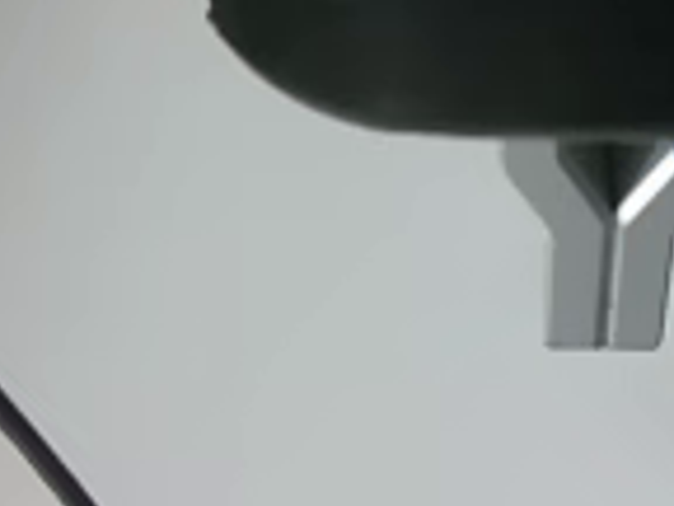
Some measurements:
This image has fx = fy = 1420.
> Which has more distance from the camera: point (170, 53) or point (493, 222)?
Of point (493, 222) and point (170, 53), the one sitting further away is point (170, 53).
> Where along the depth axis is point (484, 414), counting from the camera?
Point (484, 414) sits 34.4 centimetres from the camera.
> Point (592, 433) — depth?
The range from the camera to point (592, 433) is 33.1 centimetres.
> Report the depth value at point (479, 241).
The distance from the camera to point (479, 241) is 37.3 centimetres.
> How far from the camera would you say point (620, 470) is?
Measured from the camera, point (620, 470) is 32.2 centimetres away.
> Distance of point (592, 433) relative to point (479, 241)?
Measured point to point, point (479, 241) and point (592, 433) are 6.6 centimetres apart.
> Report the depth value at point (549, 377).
Point (549, 377) has a depth from the camera of 34.4 centimetres.
